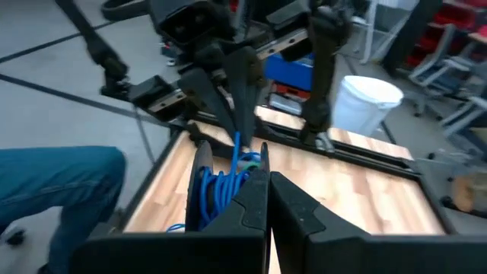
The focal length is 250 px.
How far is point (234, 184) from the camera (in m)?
0.111
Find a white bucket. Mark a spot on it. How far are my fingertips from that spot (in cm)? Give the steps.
Where the fingertips would meet: at (268, 180), depth ≈ 10.9 cm
White bucket: at (369, 96), depth ≈ 169.4 cm
Ahead = object depth - fingertip depth = 169.4 - 10.9 = 158.5 cm
Right of the fingertips ≈ 85.2 cm
Down from the fingertips ≈ -30.8 cm
Distance = √(ahead² + right² + down²) = √(158.5² + 85.2² + (-30.8)²) = 182.6 cm
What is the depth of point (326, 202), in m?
0.604
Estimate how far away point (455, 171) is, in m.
2.120
